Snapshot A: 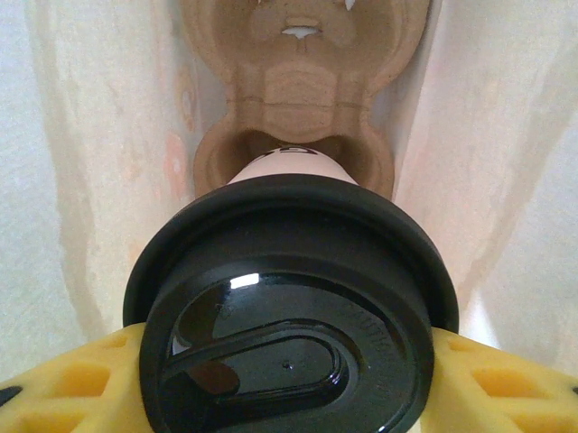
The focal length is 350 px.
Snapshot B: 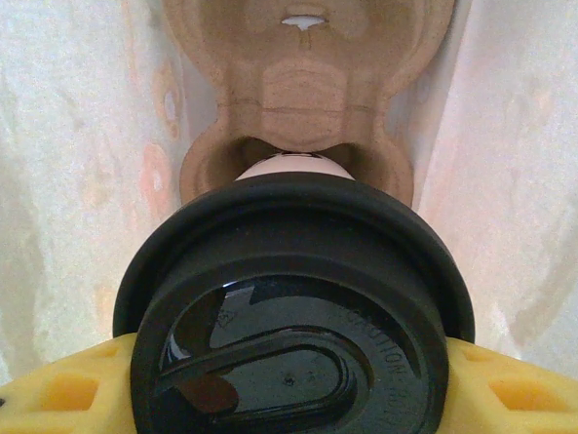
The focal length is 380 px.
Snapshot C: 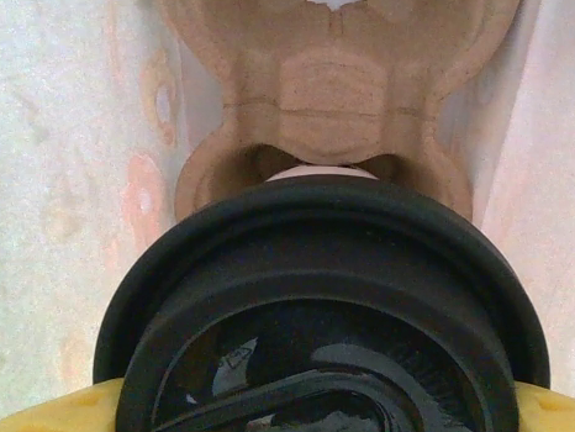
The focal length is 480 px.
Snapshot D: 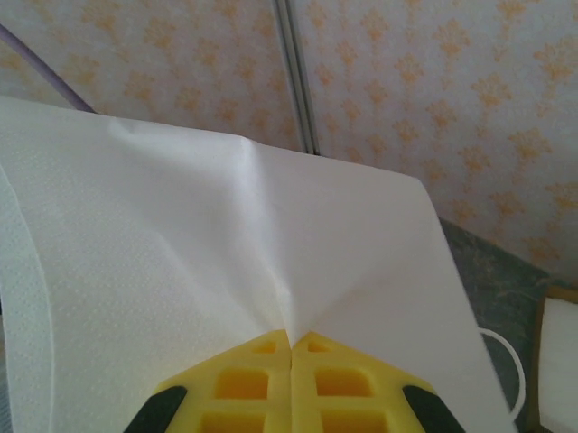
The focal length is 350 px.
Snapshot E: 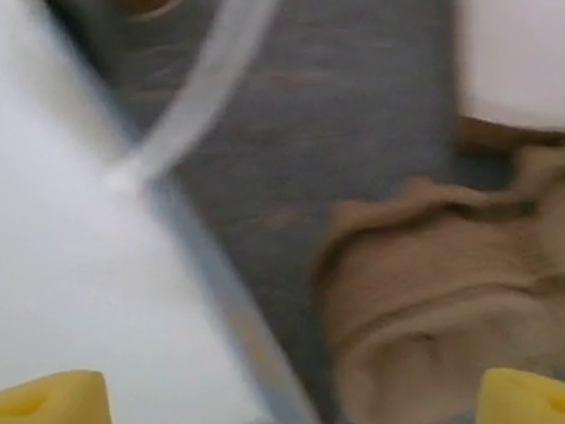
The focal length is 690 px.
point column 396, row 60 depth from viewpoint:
0.467 metres.
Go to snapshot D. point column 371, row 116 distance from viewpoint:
0.728 metres.
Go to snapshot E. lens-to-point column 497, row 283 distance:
0.313 metres.
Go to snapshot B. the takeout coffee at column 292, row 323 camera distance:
0.075 metres.
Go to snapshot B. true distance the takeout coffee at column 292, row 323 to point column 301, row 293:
0.007 metres.
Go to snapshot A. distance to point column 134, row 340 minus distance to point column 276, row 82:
-0.089 metres.
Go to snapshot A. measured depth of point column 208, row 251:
0.075 metres.
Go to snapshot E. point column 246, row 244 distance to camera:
0.442 metres.
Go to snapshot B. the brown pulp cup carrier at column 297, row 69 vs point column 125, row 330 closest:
Point column 125, row 330.
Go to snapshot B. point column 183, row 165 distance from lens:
0.173 metres.
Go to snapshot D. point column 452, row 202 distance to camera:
0.689 metres.
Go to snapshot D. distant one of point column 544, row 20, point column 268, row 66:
Point column 268, row 66.
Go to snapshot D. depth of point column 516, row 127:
0.506 metres.
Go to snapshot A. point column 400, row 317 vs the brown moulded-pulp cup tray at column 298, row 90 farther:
The brown moulded-pulp cup tray at column 298, row 90.
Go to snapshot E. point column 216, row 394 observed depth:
0.163 metres.
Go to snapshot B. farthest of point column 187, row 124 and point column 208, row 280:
Point column 187, row 124.
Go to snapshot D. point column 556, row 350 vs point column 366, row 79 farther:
Point column 366, row 79.
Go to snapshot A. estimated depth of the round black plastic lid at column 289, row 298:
0.073 metres.
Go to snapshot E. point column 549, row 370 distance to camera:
0.365 metres.
